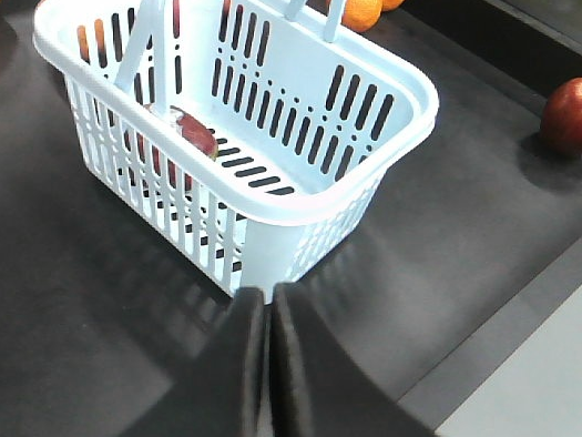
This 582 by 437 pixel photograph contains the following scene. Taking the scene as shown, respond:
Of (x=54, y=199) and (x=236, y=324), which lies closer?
(x=236, y=324)

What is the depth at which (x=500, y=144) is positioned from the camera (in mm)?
622

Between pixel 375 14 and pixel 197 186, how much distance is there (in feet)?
1.497

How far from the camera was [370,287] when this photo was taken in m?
0.464

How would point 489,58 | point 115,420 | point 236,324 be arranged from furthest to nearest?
point 489,58 > point 115,420 > point 236,324

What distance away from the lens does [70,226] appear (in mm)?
450

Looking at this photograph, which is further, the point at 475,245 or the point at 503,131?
the point at 503,131

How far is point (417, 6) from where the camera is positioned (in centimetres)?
78.5

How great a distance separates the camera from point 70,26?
1.311 ft

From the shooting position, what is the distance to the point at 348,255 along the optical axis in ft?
1.580

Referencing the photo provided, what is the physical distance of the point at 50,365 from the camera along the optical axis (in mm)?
374

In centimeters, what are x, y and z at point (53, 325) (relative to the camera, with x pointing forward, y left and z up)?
(39.2, 16.9, -7.6)

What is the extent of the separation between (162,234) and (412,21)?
530 mm

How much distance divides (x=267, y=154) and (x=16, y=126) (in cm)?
24.3

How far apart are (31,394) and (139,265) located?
0.389 feet

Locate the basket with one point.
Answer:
(365,192)

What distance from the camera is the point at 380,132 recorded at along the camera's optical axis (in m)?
0.463

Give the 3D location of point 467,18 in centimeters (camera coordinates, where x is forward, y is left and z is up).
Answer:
(73.7, -23.6, 26.9)
